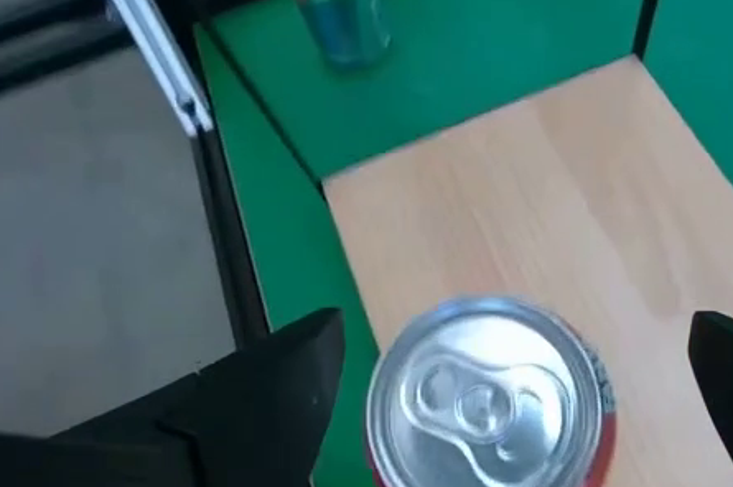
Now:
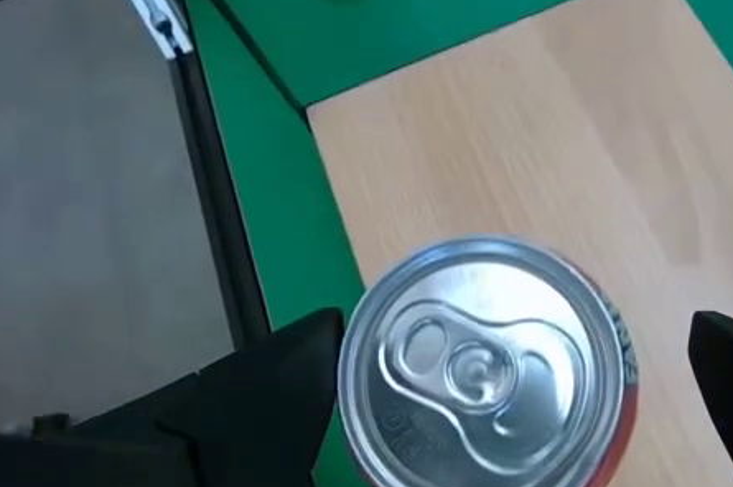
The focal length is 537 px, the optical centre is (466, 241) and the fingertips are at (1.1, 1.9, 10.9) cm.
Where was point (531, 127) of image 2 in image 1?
[526, 198]
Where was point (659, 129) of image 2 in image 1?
[639, 198]
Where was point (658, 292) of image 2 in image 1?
[640, 335]
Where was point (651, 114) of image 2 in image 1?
[632, 185]
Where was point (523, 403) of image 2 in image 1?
[521, 433]
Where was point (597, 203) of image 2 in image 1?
[584, 262]
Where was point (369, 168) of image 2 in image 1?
[381, 235]
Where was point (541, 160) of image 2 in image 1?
[535, 227]
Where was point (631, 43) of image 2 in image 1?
[612, 123]
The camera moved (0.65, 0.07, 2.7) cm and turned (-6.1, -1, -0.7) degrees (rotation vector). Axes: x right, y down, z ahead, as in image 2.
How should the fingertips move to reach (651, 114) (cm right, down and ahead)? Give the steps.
Match in image 1: (632, 185)
Lens distortion: small
With the camera's turn undone = (632, 185) rotated by (6.1, 1, 0.7) degrees = (646, 128)
Shift in y = 128 - 114 = 14 px
Pixels from centre = 128 - 241 = -113 px
Depth = (focal length × move down - pixels from centre × move ahead) / shift = (537 × 0.07 - (-113) × 2.7) / 14 = (37.59 - (-305.1)) / 14 = 342.69 / 14 = 24.5 cm
Right of the camera = (x - centre x) × depth / focal length = (651 - 466) × 24.5 / 537 = 8.4 cm
Down from the camera = (y - centre y) × depth / focal length = (114 - 241) × 24.5 / 537 = -5.8 cm
Offset = (right, down, depth) - fingertips = (8.4, -5.8, 24.5) - (1.1, 1.9, 10.9) = (7.3, -7.7, 13.6) cm
Would closing now pinch that exact spot? no
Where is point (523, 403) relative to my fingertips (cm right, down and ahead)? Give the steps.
Match in image 1: (521, 433)
Lens distortion: small
With the camera's turn undone = (521, 433) rotated by (6.1, 1, 0.7) degrees = (527, 372)
Shift in y = 372 - 403 = -31 px
Pixels from centre = 372 - 241 = 131 px
Depth = (focal length × move down - pixels from centre × move ahead) / shift = (537 × 0.07 - 131 × 2.7) / (-31) = (37.59 - 353.7) / (-31) = -316.11 / (-31) = 10.2 cm
Right of the camera = (x - centre x) × depth / focal length = (523 - 466) × 10.2 / 537 = 1.1 cm
Down from the camera = (y - centre y) × depth / focal length = (403 - 241) × 10.2 / 537 = 3.1 cm
Offset = (right, down, depth) - fingertips = (1.1, 3.1, 10.2) - (1.1, 1.9, 10.9) = (0.0, 1.2, -0.7) cm
Would closing now pinch that exact spot? yes
